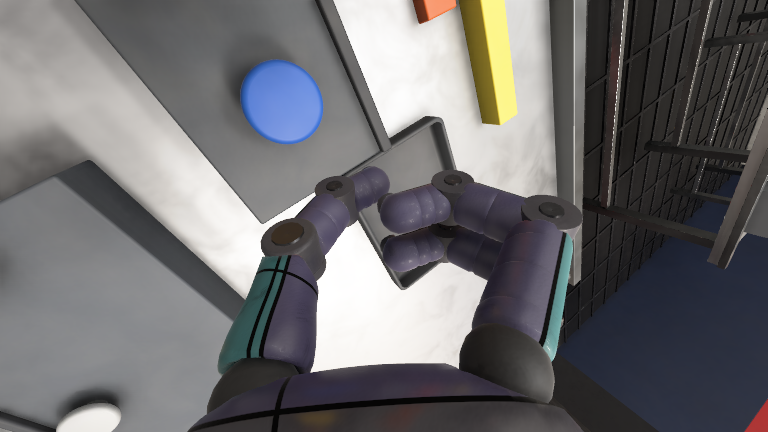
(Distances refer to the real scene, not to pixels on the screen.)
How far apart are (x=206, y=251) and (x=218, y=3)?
192 millimetres

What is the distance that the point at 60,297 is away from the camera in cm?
16.8

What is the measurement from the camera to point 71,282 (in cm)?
16.8

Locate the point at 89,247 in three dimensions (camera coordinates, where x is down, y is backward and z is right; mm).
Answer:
(19, -166, -179)

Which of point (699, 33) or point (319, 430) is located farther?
point (699, 33)

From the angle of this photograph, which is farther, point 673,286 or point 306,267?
point 673,286

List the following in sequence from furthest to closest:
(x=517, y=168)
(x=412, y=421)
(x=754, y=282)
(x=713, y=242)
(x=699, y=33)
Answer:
(x=754, y=282) > (x=699, y=33) > (x=713, y=242) > (x=517, y=168) > (x=412, y=421)

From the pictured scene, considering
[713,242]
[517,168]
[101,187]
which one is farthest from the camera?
[713,242]

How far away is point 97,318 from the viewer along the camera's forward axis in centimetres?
18.1

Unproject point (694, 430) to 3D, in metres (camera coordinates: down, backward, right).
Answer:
(1.697, -2.161, 2.457)

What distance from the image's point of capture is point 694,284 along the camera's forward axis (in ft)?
9.566

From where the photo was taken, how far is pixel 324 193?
8.0cm

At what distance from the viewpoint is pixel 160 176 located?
21.4 centimetres

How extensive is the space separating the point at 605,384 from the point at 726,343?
1.108m

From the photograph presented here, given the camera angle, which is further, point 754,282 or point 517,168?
point 754,282

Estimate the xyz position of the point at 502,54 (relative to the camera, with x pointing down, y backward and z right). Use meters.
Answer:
(-0.170, -0.288, 0.125)

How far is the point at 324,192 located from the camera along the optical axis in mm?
80

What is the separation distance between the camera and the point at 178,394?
22.7 centimetres

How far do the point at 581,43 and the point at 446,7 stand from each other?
20.4 cm

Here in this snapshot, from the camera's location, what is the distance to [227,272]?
265 mm

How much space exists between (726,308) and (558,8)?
160.34 inches

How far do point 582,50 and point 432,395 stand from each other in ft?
1.497
